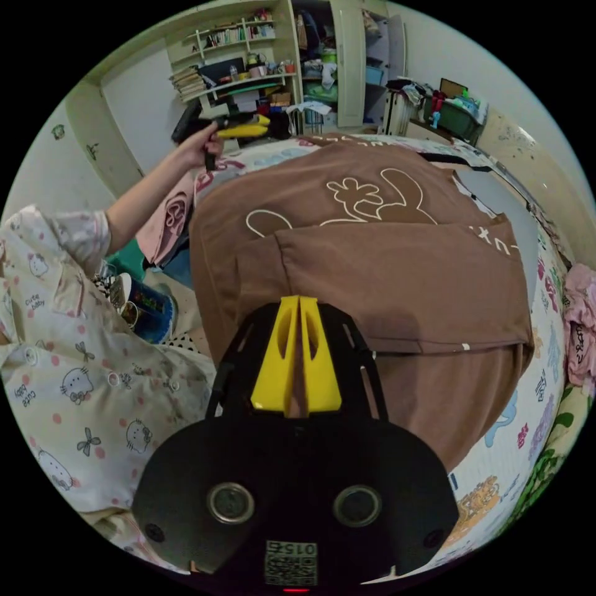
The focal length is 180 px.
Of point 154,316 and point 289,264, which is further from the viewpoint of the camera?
point 154,316

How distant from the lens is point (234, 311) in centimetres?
23.6

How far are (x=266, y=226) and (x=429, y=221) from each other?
0.329 m

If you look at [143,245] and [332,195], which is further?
[143,245]

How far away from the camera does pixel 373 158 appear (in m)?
0.401

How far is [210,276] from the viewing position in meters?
0.274

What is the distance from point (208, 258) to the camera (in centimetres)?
29.0

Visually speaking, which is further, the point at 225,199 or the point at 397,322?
the point at 225,199

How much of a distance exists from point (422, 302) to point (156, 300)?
109.0 centimetres

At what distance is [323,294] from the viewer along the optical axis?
9.05 inches

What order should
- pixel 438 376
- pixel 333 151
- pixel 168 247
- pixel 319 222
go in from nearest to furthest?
pixel 438 376, pixel 319 222, pixel 333 151, pixel 168 247

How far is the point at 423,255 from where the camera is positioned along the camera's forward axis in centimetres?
24.1

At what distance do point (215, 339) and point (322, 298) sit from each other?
6.55 inches

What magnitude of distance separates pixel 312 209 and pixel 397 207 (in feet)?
0.590

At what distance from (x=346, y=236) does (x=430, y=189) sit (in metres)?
0.345

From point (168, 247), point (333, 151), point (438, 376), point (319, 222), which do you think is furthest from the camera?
point (168, 247)

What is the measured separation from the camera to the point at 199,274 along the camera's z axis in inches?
11.59

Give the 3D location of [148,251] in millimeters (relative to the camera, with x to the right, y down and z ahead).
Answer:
(-643, -232, 592)

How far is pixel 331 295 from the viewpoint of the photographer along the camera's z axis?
8.98 inches

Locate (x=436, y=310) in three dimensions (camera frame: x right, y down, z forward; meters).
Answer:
(0.200, 0.008, 0.203)

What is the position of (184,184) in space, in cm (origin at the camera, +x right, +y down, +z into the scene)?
(-43.1, -46.2, 50.7)

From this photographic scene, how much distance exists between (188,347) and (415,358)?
57.9 centimetres

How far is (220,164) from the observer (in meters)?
0.483
